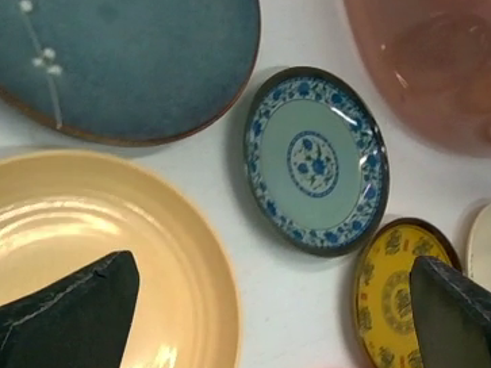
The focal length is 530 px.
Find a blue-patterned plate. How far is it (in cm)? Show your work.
Pixel: (314, 146)
Edges: (285, 70), (346, 252)
Apparent size = √((346 - 285)² + (252 - 70)²) = 192 px
Real size ≈ 14.9 cm
Depth = focal length × real size / apparent size = 530 × 14.9 / 192 = 41.1 cm
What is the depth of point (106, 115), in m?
0.312
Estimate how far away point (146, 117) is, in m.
0.328
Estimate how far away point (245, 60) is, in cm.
37.3
